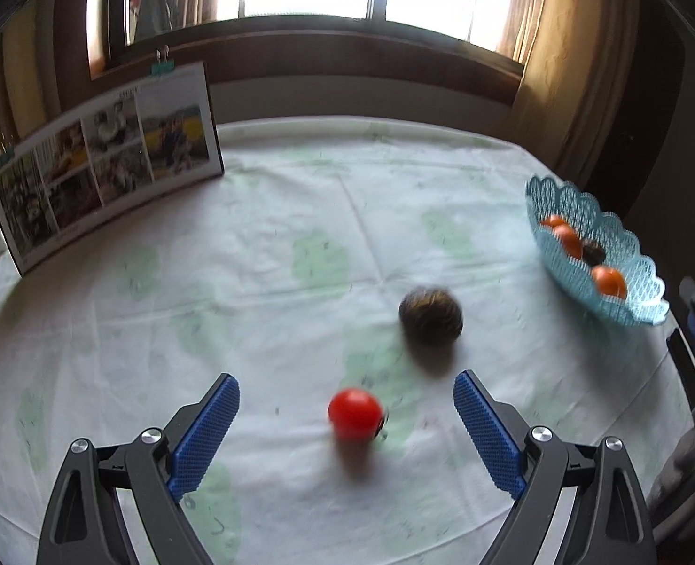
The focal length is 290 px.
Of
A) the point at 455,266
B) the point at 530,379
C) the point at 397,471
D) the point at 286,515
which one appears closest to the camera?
the point at 286,515

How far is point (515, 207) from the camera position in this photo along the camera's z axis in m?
0.313

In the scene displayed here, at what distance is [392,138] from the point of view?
1.298 feet

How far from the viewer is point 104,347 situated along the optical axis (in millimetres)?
145

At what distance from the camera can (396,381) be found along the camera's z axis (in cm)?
15.9

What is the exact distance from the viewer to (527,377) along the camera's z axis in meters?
0.164

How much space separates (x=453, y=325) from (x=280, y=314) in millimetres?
109

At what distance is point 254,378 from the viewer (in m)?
0.151

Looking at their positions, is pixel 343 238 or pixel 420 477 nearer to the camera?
pixel 420 477

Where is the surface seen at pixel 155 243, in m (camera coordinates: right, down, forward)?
(-0.171, -0.037, 0.215)

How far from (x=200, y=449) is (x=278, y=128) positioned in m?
0.394

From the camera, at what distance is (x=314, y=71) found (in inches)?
21.37

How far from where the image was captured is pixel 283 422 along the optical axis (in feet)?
0.448

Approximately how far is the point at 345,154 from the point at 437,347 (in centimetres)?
26.9

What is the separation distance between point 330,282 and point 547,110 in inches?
36.55

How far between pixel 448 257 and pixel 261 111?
587mm

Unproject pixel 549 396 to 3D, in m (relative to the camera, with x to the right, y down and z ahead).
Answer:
(0.141, 0.077, 0.154)

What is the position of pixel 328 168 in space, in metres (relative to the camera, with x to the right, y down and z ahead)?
(-0.021, -0.131, 0.313)

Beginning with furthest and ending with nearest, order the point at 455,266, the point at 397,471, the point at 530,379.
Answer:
the point at 455,266
the point at 530,379
the point at 397,471

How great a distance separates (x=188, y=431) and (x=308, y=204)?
0.228m

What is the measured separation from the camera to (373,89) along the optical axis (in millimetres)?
605

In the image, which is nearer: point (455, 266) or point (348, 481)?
point (348, 481)

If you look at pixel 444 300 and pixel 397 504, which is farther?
pixel 444 300
